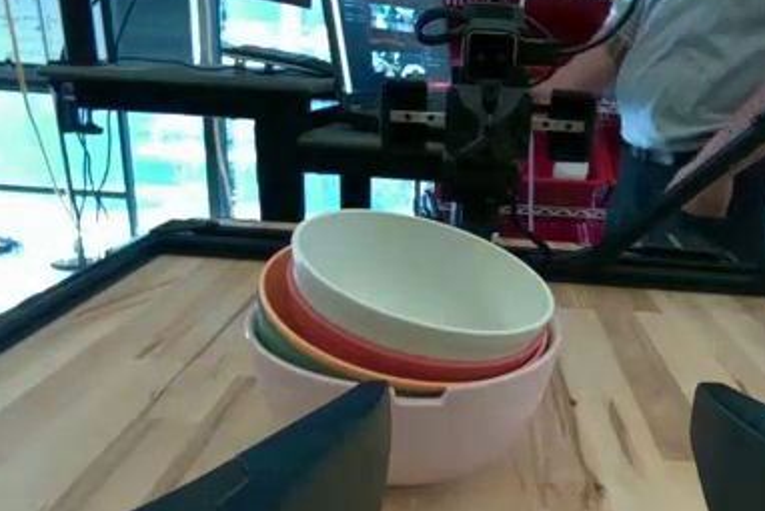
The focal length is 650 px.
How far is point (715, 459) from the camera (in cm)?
9.5
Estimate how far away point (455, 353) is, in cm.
31.3
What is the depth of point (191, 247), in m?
0.780
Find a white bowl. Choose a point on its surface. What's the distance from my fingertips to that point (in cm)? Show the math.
Where the fingertips would meet: at (538, 419), depth ~ 11.0 cm
White bowl: at (403, 279), depth ~ 41.0 cm
Ahead = object depth - fingertip depth = 41.0 - 11.0 = 30.0 cm
Right of the fingertips ~ -5.7 cm
Down from the fingertips ~ -3.5 cm
Distance = sqrt(ahead**2 + right**2 + down**2) = sqrt(30.0**2 + (-5.7)**2 + (-3.5)**2) = 30.7 cm
